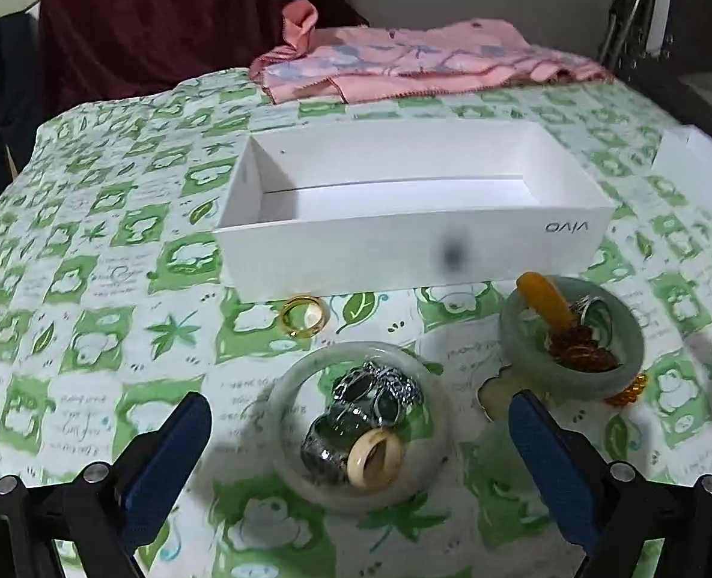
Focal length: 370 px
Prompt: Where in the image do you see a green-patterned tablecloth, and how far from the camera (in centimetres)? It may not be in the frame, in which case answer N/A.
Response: x=59, y=364, 15 centimetres

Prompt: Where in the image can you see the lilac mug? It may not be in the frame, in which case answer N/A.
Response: N/A

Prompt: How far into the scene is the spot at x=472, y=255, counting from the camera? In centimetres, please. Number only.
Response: 16

